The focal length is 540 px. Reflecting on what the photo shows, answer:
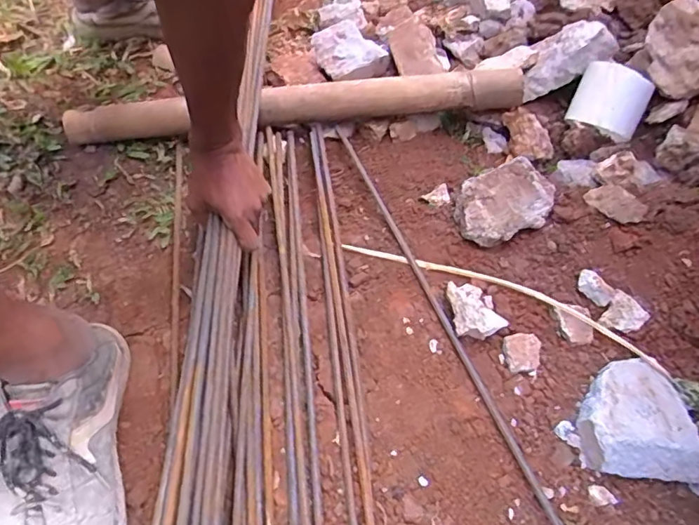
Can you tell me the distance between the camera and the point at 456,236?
625mm

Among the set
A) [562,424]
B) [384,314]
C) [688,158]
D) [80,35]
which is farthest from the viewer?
[80,35]

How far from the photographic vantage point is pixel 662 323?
55.7 cm

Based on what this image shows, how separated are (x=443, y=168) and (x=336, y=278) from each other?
22.7 centimetres

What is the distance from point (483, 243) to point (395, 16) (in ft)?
1.45

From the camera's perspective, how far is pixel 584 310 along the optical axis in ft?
1.88

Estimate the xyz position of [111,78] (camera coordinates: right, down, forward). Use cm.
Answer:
(-34.8, -26.9, 79.3)

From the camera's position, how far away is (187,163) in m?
0.72

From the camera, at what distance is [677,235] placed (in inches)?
22.91

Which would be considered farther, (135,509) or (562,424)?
(562,424)

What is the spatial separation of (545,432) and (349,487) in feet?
0.64

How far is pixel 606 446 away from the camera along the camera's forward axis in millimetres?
481

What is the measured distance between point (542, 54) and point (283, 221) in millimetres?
410

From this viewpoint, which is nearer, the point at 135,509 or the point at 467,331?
the point at 135,509

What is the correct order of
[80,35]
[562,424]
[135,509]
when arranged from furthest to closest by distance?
1. [80,35]
2. [562,424]
3. [135,509]

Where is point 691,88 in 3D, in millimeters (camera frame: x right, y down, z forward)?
(430, -219, 681)

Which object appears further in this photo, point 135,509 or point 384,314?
point 384,314

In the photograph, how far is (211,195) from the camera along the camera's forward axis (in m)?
0.54

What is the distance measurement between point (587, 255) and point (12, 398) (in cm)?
57.7

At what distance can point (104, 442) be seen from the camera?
1.520 ft

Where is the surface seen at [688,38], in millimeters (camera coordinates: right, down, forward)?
(419, -276, 670)

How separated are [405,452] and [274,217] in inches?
11.99

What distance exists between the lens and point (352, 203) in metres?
0.69
